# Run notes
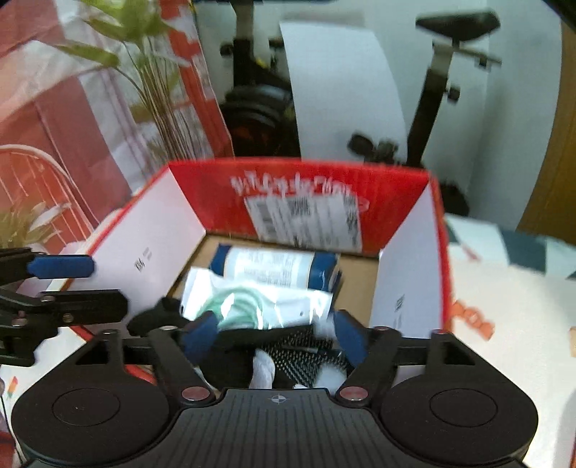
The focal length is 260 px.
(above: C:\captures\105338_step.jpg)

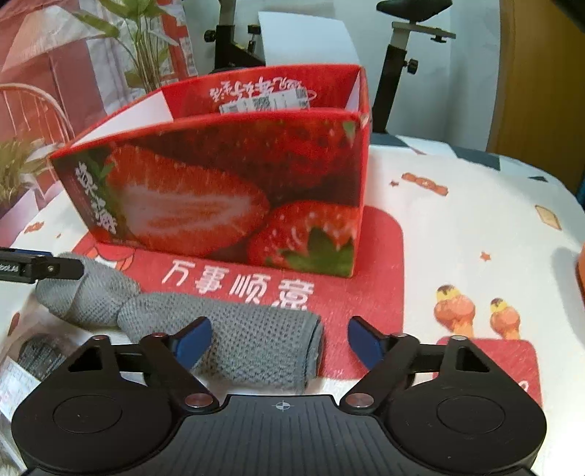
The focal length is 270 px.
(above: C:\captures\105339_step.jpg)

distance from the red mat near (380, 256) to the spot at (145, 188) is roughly 205 mm
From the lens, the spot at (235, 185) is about 175 mm away.
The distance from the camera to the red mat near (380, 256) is 226 mm.
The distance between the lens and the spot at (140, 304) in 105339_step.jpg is 185 mm.
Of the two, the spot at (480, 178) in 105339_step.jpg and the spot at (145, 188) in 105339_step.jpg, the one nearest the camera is the spot at (145, 188) in 105339_step.jpg.
